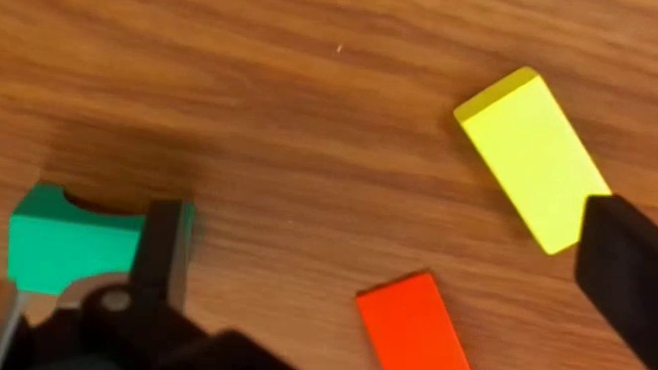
the surface at (189, 95) depth estimate:
26 cm
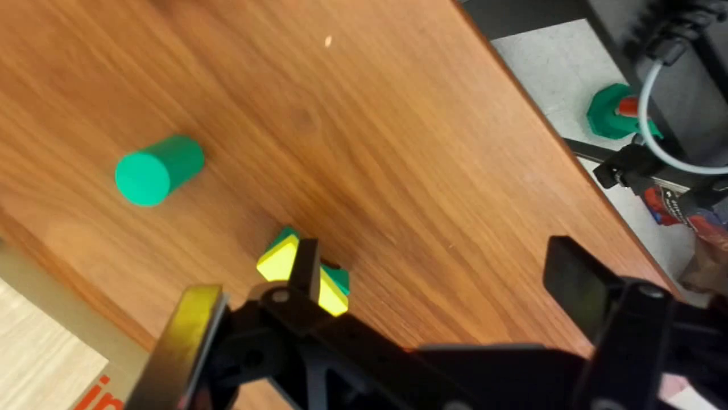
the surface at (241, 81) depth estimate:
28 cm
